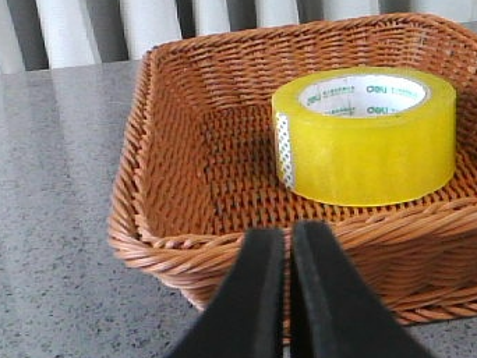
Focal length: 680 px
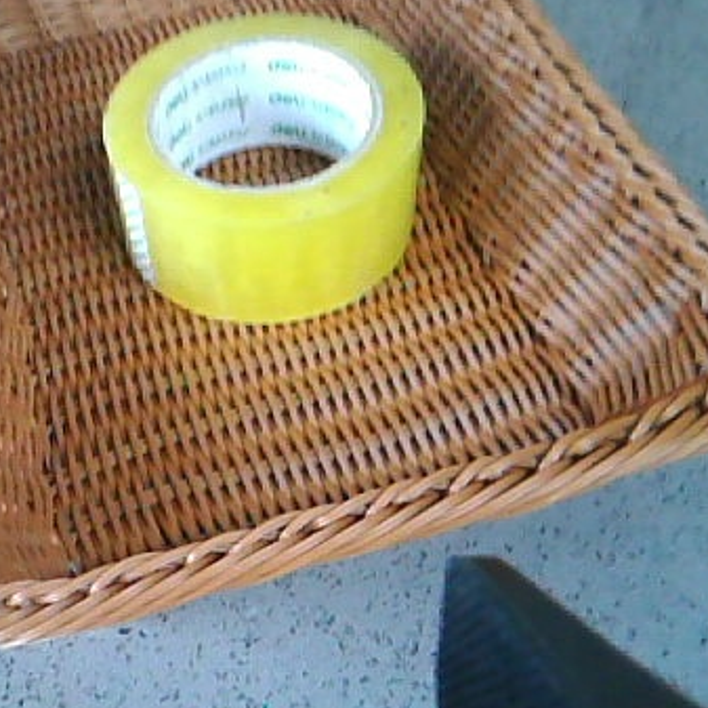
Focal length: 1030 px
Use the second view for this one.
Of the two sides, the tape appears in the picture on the left.
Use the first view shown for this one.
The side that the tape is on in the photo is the right.
